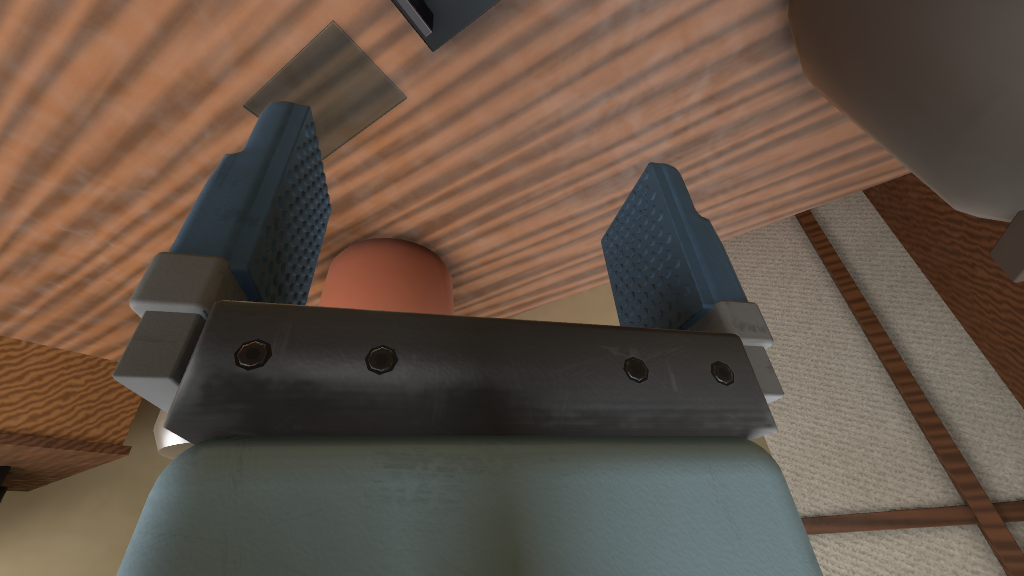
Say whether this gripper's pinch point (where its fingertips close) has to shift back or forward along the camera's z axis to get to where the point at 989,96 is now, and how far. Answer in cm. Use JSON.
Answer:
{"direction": "forward", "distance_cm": 12.0}

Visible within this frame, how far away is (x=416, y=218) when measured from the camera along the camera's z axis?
64.0 centimetres

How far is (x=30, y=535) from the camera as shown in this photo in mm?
2419

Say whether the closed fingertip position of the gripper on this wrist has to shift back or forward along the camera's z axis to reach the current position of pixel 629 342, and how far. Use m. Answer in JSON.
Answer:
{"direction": "back", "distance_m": 0.053}

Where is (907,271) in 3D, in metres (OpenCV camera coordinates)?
(1.507, -0.063, 1.528)

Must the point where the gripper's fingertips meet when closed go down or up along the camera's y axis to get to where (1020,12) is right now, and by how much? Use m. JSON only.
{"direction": "up", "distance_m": 0.125}

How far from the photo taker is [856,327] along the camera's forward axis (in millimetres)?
1540

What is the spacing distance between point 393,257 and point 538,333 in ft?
1.996

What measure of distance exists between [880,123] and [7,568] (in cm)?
416.5

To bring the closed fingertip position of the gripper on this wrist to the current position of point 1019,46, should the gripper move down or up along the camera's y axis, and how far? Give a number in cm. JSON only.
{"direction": "up", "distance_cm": 10.6}

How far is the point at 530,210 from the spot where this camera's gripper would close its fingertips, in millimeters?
525

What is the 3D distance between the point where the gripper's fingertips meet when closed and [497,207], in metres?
0.514

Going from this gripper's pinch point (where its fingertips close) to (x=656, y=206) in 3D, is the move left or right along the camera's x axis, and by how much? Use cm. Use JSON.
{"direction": "right", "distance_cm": 5.1}

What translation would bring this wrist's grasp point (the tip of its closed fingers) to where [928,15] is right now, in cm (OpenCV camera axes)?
(28.9, -15.1, 14.3)

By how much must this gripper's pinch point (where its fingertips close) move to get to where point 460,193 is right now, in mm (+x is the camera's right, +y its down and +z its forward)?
(-68, -109, 474)

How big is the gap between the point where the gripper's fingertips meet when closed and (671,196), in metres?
0.056

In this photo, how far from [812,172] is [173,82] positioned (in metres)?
0.847

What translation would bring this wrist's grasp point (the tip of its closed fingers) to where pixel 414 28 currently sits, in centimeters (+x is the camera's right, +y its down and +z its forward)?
(-8.4, -21.4, 25.3)

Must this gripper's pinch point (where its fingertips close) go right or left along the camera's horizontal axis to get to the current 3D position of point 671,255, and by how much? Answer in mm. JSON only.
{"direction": "right", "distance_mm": 51}

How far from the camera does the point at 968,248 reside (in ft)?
3.479
